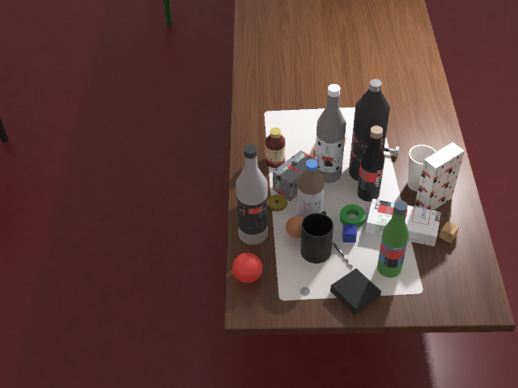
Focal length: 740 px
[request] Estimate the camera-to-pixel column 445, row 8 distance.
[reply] 3.68 m
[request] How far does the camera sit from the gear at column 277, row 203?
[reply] 1.97 m
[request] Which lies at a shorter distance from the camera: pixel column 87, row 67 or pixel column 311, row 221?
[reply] pixel column 311, row 221
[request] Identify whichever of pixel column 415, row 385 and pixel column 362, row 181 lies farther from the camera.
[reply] pixel column 415, row 385
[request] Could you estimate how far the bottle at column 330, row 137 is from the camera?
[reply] 1.91 m
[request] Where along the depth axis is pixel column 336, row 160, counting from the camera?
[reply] 1.98 m
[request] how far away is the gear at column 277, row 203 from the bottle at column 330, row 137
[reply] 0.23 m
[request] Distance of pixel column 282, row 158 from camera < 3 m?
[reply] yep
